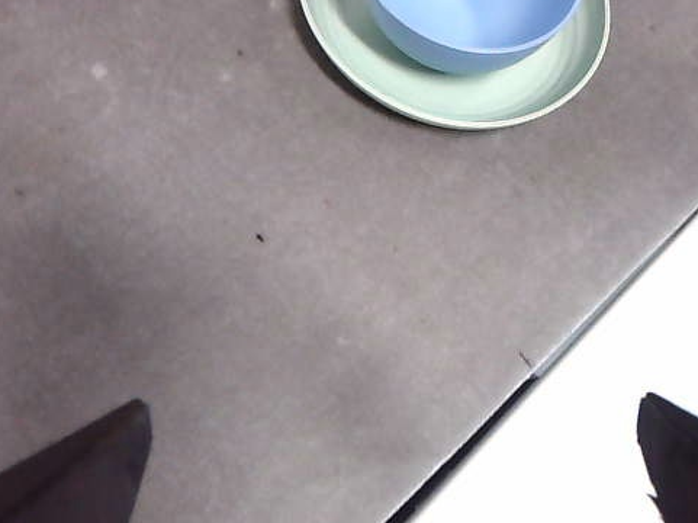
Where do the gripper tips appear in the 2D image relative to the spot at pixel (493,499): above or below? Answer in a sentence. The gripper tips appear above the spot at pixel (493,499) in the 2D image.
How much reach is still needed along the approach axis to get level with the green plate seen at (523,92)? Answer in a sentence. To be level with the green plate seen at (523,92), the gripper must still advance 0.325m.
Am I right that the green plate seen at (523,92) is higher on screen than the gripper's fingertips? Yes.
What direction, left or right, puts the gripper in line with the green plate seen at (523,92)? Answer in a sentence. To line up with the green plate seen at (523,92), the gripper must shift right.
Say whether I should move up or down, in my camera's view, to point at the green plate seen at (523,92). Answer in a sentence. From the wrist cam's viewpoint, getting the tool on the green plate seen at (523,92) means going up.
